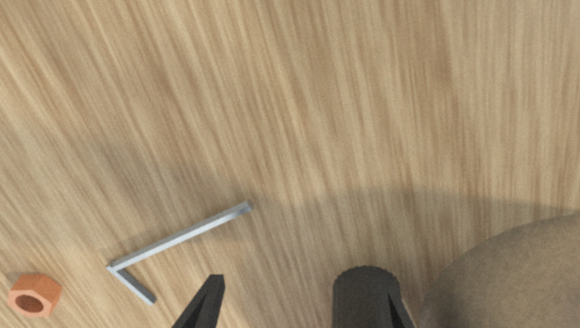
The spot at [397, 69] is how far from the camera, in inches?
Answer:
4.0
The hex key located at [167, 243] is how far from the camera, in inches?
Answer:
5.4
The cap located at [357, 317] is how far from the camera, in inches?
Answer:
4.9
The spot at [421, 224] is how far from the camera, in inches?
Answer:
5.0
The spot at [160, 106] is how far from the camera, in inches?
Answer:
4.5
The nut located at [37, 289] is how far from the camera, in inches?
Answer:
5.9
